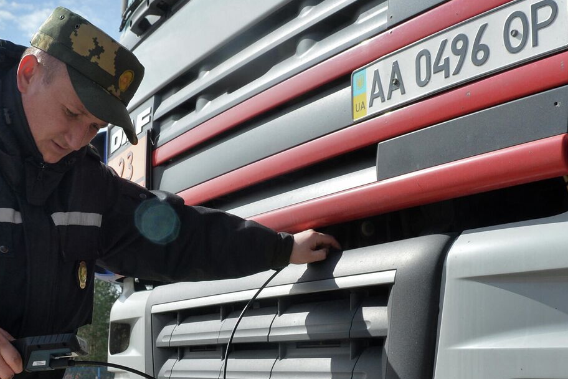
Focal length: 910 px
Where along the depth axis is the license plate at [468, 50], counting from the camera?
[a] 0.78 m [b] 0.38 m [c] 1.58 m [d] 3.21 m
c
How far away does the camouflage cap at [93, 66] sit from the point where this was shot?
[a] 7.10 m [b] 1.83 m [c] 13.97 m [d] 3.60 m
b
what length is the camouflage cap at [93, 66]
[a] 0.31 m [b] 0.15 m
a
